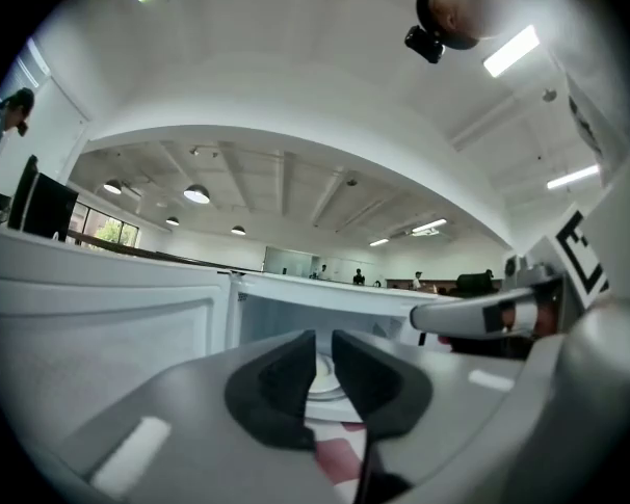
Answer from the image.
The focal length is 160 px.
Work out how far the surface at <323, 141> is from the camera's viewpoint. Looks like 128.9 centimetres.
Estimate depth: the surface at <178, 299>. It's 13.6 centimetres away.
Estimate the camera's range to the white dish seen at <324, 380>. 27.5 centimetres from the camera.
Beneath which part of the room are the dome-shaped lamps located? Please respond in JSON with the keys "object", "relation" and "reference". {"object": "dome-shaped lamps", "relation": "under", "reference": "ceiling"}
Based on this photo, what's the distance between the white dish seen at <324, 380> and the surface at <242, 282>? Just about 26.4 centimetres.
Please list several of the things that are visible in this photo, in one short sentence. The photo shows people in the background, windows, a white panelled surface, a black-and-white square marker and a pink-and-white patterned cloth.
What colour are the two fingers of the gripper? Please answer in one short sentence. The two fingers of the gripper are black.
